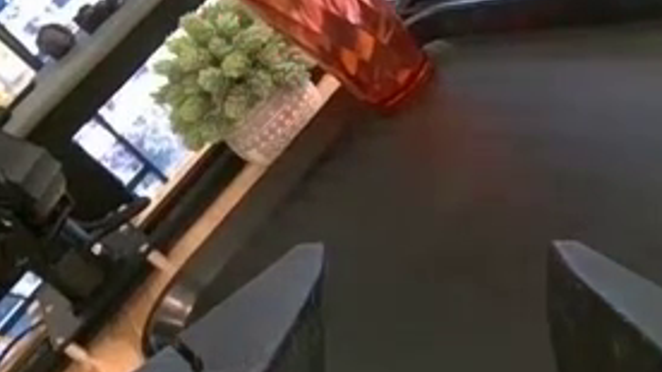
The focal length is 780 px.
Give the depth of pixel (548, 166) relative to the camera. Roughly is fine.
Approximately 16in.
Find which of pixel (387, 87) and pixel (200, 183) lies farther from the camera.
Pixel (200, 183).
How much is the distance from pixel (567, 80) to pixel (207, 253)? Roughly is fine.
Approximately 13in.
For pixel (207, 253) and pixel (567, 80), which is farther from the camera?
Pixel (207, 253).
